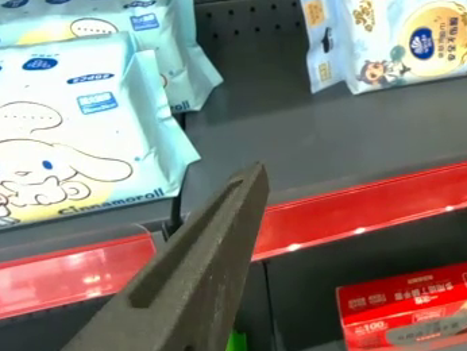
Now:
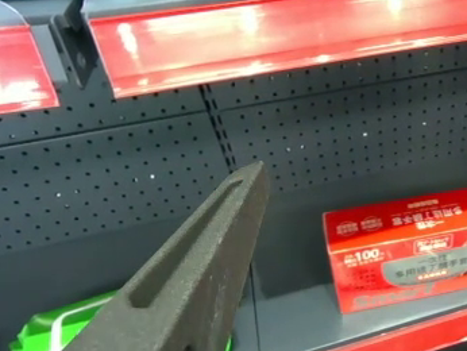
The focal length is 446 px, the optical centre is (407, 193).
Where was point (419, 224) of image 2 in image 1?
[416, 299]
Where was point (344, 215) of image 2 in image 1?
[354, 290]
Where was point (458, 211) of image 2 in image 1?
[449, 286]
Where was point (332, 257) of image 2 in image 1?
[345, 328]
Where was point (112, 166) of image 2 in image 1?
hidden
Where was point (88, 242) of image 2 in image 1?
hidden
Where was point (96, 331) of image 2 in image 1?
on the gripper
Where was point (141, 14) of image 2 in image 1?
hidden
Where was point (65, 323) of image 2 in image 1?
out of view
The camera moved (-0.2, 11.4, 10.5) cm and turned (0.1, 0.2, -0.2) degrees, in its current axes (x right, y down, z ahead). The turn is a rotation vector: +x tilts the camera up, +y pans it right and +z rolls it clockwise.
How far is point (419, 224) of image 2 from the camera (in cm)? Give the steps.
In image 1: (416, 299)
Lens distortion: small
With the camera's turn undone = (416, 299) rotated by (-0.1, -0.2, 0.2) degrees = (414, 300)
Shift in y = 300 − 224 = 76 px
Pixels from centre = 300 − 193 = 107 px
Depth = (focal length × move down − pixels from centre × move ahead) / shift = (446 × 11.4 − 107 × 10.5) / 76 = (5084.4 − 1123.5) / 76 = 3960.9 / 76 = 52.1 cm
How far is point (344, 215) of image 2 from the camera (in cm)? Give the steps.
In image 1: (354, 290)
Lens distortion: small
With the camera's turn undone = (354, 290) rotated by (-0.1, -0.2, 0.2) degrees = (352, 291)
Shift in y = 291 − 215 = 76 px
Pixels from centre = 291 − 193 = 98 px
Depth = (focal length × move down − pixels from centre × move ahead) / shift = (446 × 11.4 − 98 × 10.5) / 76 = (5084.4 − 1029) / 76 = 4055.4 / 76 = 53.4 cm
